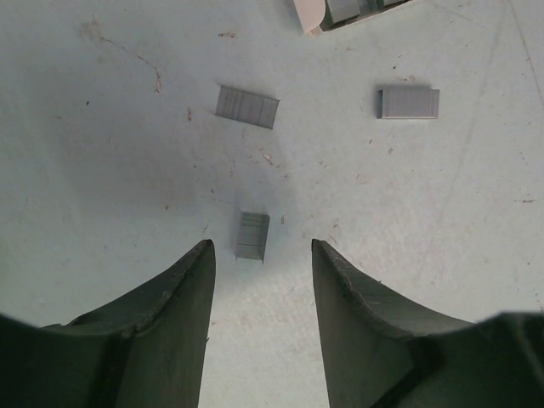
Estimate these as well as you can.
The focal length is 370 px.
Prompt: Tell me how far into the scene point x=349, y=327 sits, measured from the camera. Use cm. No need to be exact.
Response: 8

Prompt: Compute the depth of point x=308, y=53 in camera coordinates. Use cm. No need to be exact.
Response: 16

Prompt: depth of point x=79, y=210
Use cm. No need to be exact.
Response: 16

